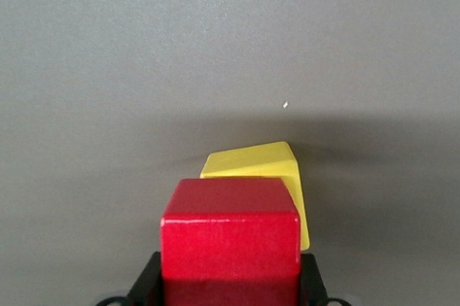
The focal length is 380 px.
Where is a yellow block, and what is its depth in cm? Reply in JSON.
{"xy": [269, 169], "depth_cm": 19.0}
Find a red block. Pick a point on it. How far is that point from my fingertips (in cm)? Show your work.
Where the fingertips would meet: pixel (233, 272), depth ≈ 16.4 cm
Red block: pixel (230, 243), depth ≈ 13.4 cm
Forward = object depth − fingertip depth = 13.4 − 16.4 = -3.0 cm
Right of the fingertips ≈ 0.1 cm
Down from the fingertips ≈ -2.2 cm
Distance = √(forward² + right² + down²) = √((-3.0)² + 0.1² + (-2.2)²) = 3.7 cm
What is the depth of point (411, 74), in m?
0.23
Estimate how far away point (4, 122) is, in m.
0.23
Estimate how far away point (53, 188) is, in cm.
23.8
